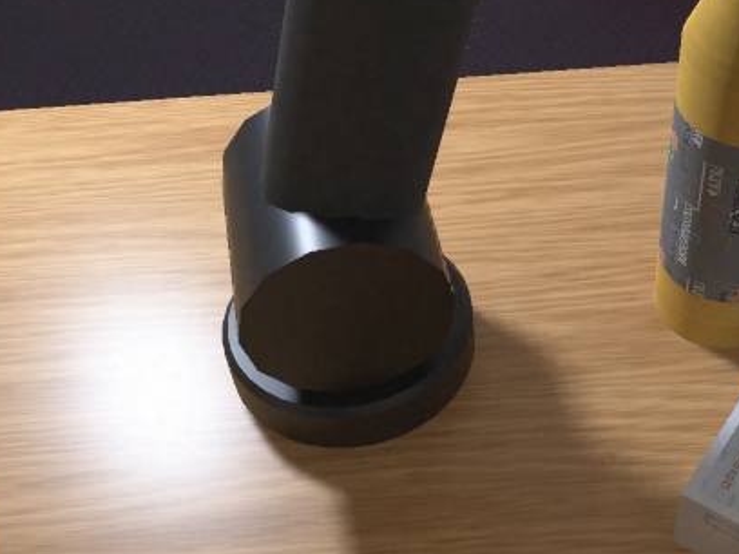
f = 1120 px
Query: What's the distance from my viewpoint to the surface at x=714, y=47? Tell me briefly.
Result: The surface at x=714, y=47 sits about 19.6 in away.
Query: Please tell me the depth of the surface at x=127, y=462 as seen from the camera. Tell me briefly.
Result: Estimated at 24.5 in.
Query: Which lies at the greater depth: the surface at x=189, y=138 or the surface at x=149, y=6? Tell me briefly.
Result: Looks like the surface at x=149, y=6.
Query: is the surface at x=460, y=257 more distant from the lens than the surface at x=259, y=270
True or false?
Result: true
